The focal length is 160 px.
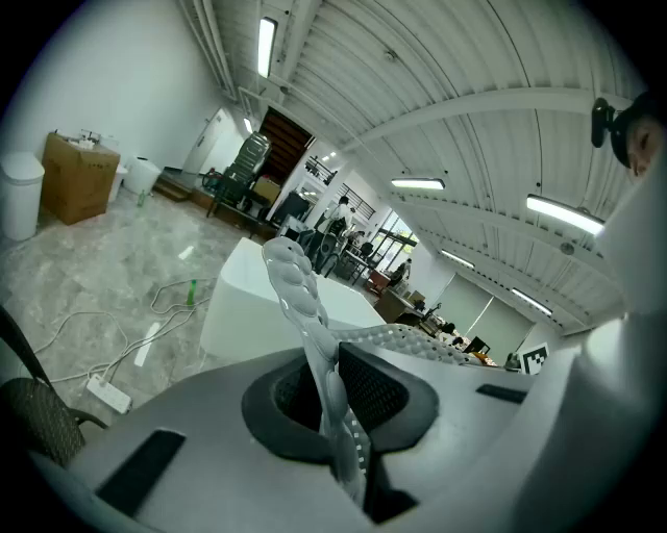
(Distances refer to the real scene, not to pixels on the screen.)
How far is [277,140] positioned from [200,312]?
4100 millimetres

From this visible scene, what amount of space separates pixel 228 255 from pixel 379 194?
3.73m

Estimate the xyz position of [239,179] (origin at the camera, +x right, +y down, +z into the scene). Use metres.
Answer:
(-1.999, -1.716, 2.715)

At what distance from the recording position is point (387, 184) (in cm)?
371.6

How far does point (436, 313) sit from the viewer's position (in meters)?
4.77

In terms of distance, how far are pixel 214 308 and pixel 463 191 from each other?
3301 millimetres

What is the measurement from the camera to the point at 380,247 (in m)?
5.06

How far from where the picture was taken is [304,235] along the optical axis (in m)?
2.90

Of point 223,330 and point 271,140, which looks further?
point 271,140

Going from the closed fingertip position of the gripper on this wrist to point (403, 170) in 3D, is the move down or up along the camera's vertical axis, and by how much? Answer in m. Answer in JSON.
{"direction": "up", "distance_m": 1.864}

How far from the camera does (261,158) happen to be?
2773 millimetres

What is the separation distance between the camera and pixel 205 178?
2876mm

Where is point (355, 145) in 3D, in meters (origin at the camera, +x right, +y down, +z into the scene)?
(0.401, -2.286, 2.613)

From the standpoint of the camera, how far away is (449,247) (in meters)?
3.93

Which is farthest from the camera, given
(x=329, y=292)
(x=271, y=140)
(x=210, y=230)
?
(x=271, y=140)

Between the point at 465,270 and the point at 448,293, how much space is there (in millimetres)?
965

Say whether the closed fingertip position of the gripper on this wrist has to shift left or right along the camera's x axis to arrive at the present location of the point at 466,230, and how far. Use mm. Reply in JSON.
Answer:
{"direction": "right", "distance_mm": 2913}

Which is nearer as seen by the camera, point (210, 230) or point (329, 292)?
point (329, 292)

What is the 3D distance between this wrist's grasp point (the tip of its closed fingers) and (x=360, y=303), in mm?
1502

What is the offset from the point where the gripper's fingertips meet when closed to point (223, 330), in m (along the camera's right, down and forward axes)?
(-0.609, 0.318, 0.582)

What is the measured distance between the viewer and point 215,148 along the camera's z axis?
313.0cm

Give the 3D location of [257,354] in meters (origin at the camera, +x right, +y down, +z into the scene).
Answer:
(-0.495, 0.595, 0.850)

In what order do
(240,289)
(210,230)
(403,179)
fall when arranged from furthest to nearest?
1. (403,179)
2. (210,230)
3. (240,289)

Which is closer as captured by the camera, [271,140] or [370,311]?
[370,311]

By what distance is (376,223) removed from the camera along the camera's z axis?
5.14m

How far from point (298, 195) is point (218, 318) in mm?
3311

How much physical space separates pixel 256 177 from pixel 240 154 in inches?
29.93
